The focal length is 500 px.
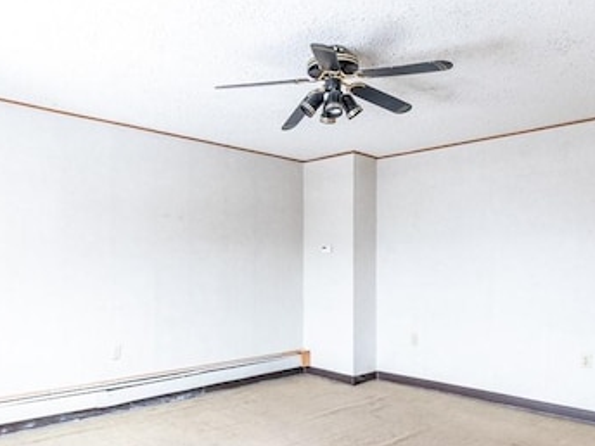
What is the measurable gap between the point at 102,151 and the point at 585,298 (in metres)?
4.24

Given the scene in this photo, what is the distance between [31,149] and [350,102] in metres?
2.50

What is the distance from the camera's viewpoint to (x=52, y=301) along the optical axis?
3.80 metres

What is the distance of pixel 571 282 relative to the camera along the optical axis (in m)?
4.47

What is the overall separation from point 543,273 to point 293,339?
103 inches

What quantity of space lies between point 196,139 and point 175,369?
2.22 metres

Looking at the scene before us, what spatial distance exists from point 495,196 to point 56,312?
4.06 meters

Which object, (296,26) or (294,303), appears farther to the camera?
(294,303)

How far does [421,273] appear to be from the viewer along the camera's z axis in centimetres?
540

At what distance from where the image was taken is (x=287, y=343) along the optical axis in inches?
223

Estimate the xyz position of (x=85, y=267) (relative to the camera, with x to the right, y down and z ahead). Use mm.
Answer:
(-1766, 368, 4035)

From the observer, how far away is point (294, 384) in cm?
522

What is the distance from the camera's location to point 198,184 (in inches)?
195

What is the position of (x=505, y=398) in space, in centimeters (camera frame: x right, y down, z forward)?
(191, 164, 472)

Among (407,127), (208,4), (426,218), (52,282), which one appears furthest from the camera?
(426,218)

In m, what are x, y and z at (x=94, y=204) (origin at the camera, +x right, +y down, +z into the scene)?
(-1.72, -0.15, 4.14)

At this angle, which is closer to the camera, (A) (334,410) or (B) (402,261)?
(A) (334,410)

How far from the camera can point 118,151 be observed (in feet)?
14.3

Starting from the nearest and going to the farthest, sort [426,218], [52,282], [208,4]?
[208,4]
[52,282]
[426,218]

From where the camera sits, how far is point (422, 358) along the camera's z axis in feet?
17.4

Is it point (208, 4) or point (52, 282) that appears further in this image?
point (52, 282)

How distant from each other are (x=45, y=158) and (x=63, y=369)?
1684mm

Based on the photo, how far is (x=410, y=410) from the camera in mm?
4427
